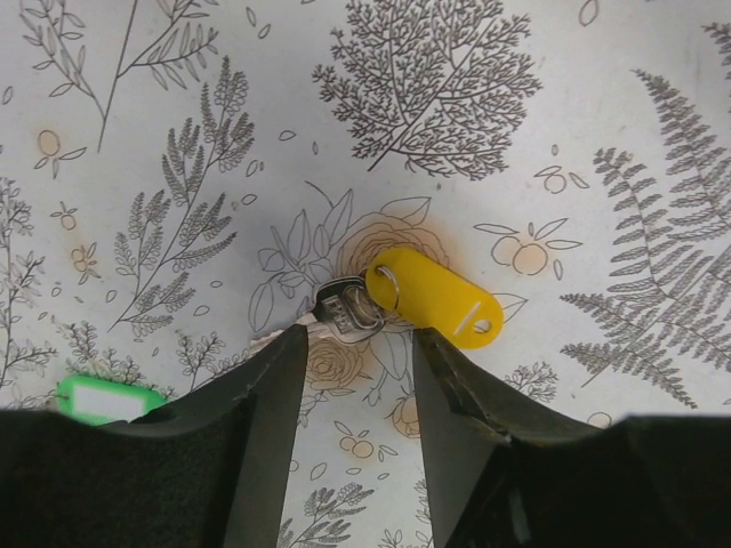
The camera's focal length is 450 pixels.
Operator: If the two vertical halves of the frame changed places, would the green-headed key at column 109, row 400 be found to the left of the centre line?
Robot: no
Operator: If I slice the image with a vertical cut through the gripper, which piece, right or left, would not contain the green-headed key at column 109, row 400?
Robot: right
